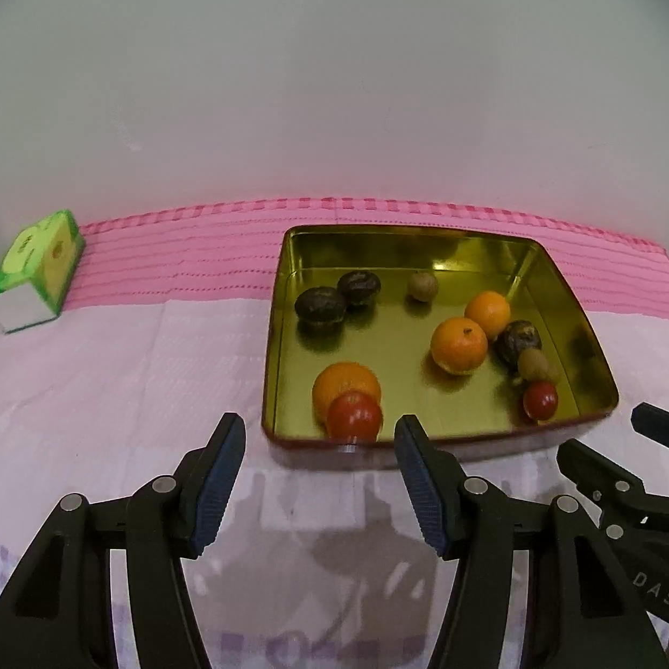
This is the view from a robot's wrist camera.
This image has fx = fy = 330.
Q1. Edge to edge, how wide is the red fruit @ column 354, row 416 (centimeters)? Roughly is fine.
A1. 3 centimeters

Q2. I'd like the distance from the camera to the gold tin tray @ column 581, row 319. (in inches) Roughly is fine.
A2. 8 inches

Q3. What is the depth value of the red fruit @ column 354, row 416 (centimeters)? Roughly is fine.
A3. 16 centimeters

